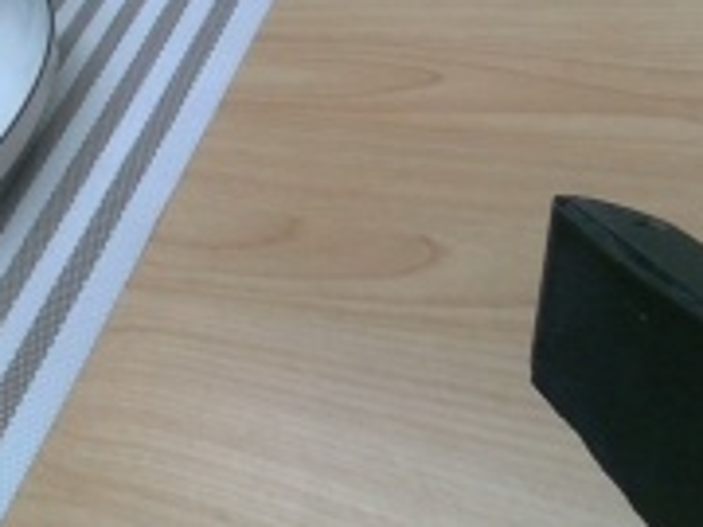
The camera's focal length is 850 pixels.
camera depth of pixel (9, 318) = 0.26m
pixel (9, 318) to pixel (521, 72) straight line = 0.17m
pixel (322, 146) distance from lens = 0.27m
